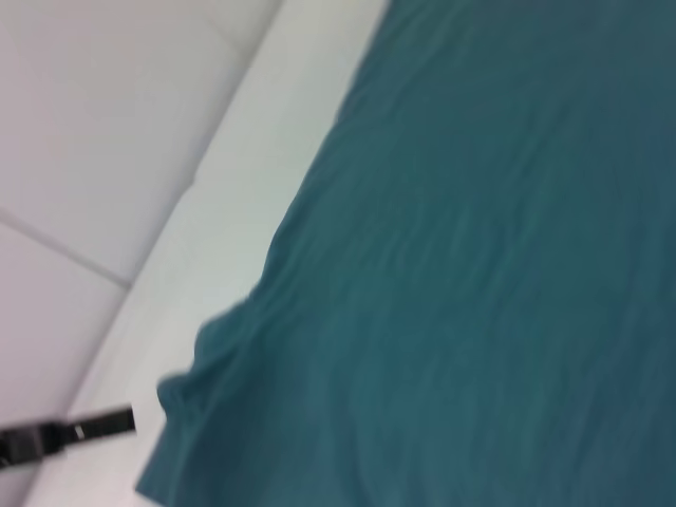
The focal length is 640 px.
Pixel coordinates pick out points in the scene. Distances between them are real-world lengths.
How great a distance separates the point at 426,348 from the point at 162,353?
1.246 ft

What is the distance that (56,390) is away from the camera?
2.631 ft

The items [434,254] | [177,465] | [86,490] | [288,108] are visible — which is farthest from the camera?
[288,108]

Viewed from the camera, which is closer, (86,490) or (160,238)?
(86,490)

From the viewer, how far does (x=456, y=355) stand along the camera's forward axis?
0.38 m

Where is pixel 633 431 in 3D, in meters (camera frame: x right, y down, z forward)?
(0.127, 0.078, 0.285)

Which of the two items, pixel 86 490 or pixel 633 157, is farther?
pixel 86 490

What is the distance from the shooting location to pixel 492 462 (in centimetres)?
32.8

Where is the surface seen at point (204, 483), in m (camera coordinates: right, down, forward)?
(-0.105, 0.171, 0.483)

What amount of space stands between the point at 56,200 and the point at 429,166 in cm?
53.2

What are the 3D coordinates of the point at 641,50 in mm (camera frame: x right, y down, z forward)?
(185, -128, 403)

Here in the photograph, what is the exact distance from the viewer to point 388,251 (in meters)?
0.48

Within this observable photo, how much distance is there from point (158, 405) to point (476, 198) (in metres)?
0.38

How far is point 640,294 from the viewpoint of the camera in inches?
12.42

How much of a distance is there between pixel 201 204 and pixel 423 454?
554 mm

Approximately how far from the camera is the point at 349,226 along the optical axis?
54.0cm

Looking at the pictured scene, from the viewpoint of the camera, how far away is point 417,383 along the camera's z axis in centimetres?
39.1

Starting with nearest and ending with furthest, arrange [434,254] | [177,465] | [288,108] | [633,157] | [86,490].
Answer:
[633,157] → [434,254] → [177,465] → [86,490] → [288,108]

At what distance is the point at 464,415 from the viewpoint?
0.35 meters

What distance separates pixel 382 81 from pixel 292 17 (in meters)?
0.39

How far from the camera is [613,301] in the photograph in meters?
0.32

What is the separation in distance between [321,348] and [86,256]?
1.574 feet

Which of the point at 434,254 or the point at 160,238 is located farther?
the point at 160,238
